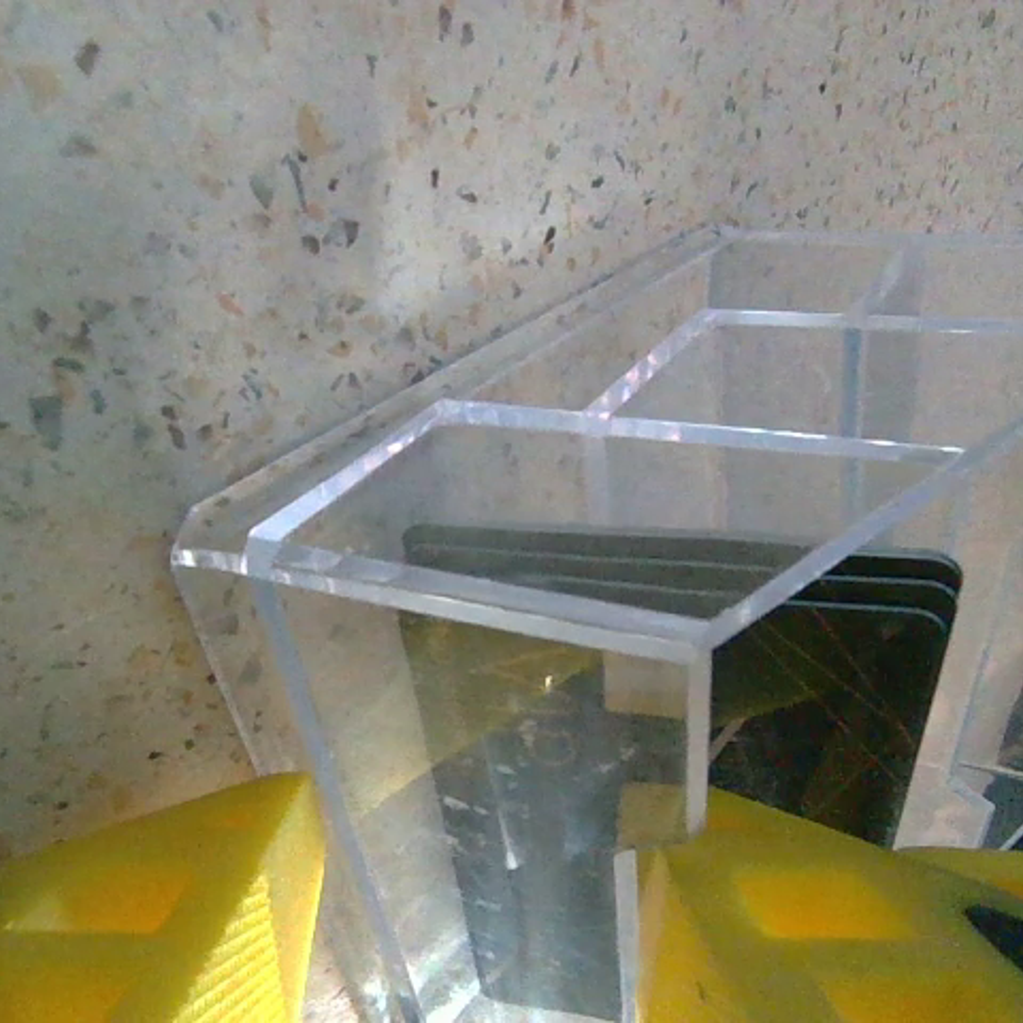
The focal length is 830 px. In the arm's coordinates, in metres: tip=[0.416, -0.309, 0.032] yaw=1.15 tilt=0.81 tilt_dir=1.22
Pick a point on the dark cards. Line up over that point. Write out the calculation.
Dark cards: pixel (793, 619)
Spot straight below the gripper: (463, 815)
Error right in the image ≈ 0.024 m
Error up in the image ≈ 0.025 m
Image right, in the arm's axes = (cos(yaw), sin(yaw)) = (cos(1.15), sin(1.15)) = (0.408, 0.913)
Image up, in the arm's axes = (-sin(yaw), cos(yaw)) = (-0.913, 0.408)
Move = error right * image right + error up * image up = 0.024 * (0.408, 0.913) + 0.025 * (-0.913, 0.408) = (-0.013, 0.032) m
Goal = tip + move = (0.416, -0.309) + (-0.013, 0.032) = (0.403, -0.277) m
Length of the move = sqrt((-0.013)^2 + 0.032^2) = 0.035 m
Already lined up (within 0.02 m)? 0.035 >= 0.02, so no
